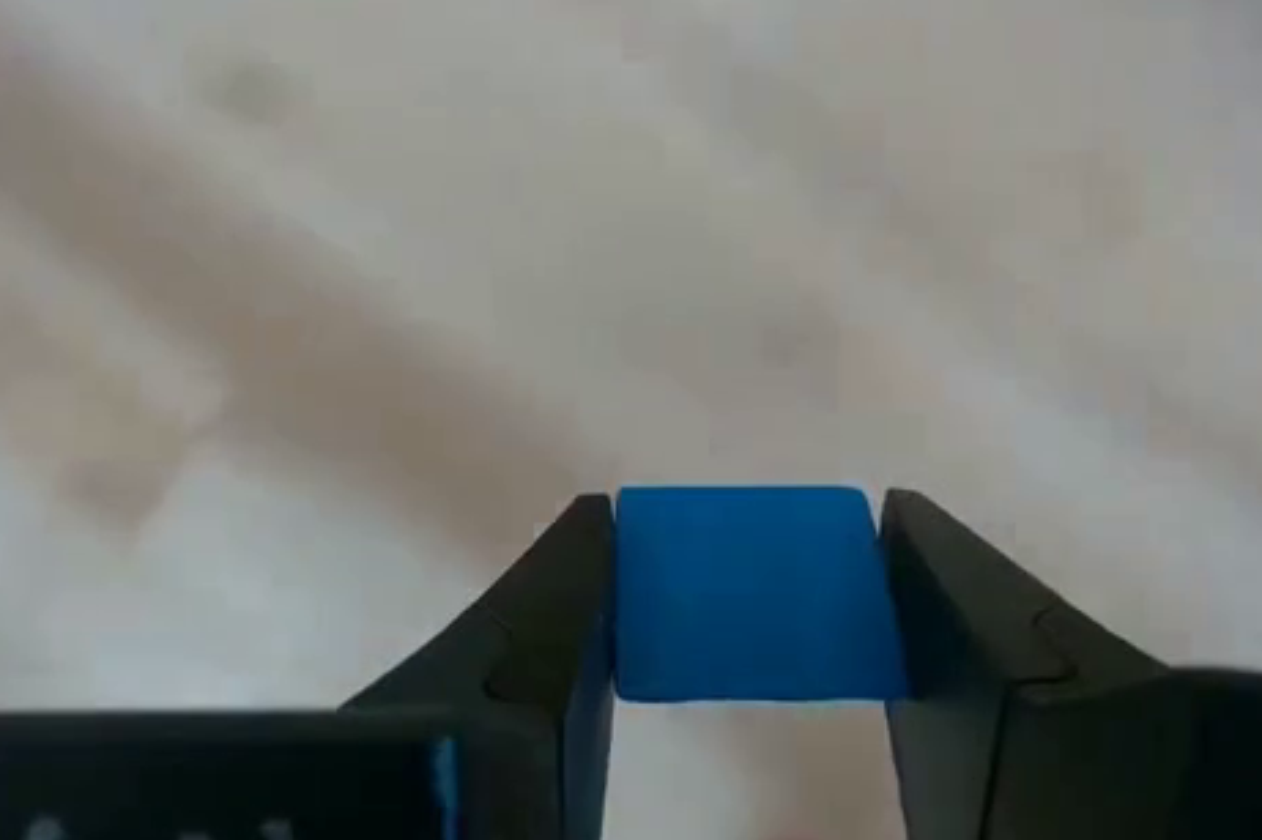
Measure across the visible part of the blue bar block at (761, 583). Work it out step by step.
Physical span ~ 2.3 cm
Opposite edges: (761, 488), (761, 699)
Apparent span = 699 - 488 = 211 px
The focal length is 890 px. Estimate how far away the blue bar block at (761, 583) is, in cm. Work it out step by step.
Distance from the camera = focal length * physical span / apparent span = 890 * 2.3 / 211 = 9.7 cm
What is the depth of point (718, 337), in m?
0.184
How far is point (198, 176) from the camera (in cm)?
18.4
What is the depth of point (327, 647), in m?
0.212
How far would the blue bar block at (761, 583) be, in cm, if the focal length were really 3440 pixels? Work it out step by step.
Distance from the camera = focal length * physical span / apparent span = 3440 * 2.3 / 211 = 37.5 cm
